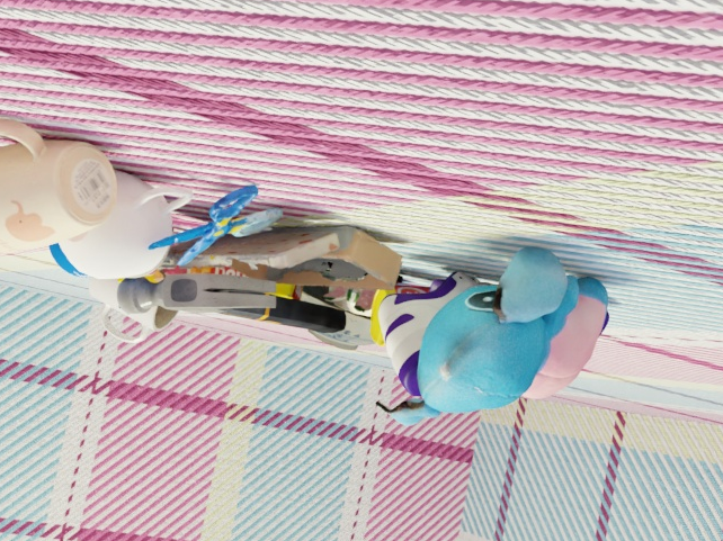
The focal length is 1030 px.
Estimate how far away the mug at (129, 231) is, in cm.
84.2
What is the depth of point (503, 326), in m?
0.838
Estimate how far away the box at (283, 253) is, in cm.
96.2
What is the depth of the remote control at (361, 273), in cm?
107.9
